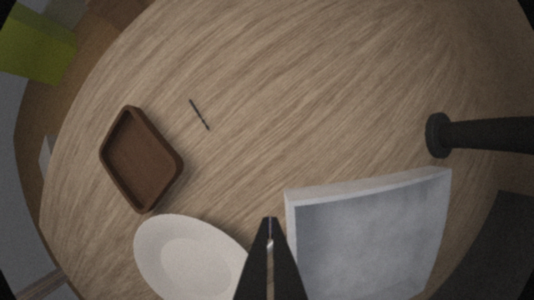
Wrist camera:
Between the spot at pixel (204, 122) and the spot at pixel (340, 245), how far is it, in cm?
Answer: 28.4
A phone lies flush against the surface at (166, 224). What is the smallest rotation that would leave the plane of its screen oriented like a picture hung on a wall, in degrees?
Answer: 66
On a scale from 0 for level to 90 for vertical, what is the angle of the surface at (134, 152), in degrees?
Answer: 0
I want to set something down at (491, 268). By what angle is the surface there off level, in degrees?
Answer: 90
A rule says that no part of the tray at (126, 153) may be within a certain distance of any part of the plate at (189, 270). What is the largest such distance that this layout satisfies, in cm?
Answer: 1.0
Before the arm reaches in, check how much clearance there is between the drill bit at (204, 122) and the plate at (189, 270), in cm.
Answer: 12.5
